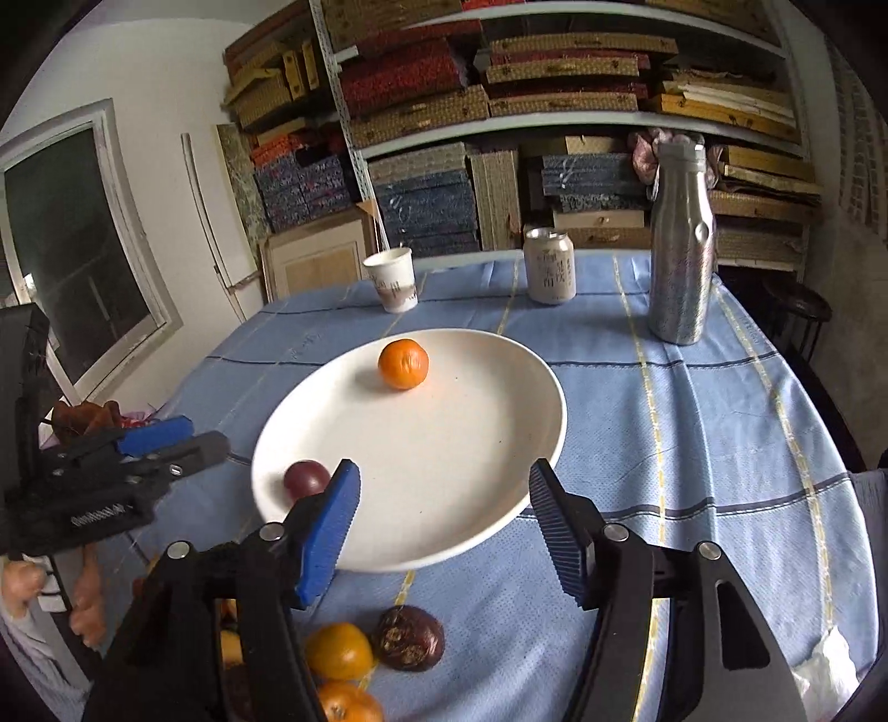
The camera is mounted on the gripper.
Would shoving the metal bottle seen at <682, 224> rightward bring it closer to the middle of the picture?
No.
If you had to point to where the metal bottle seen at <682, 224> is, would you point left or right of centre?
Right.
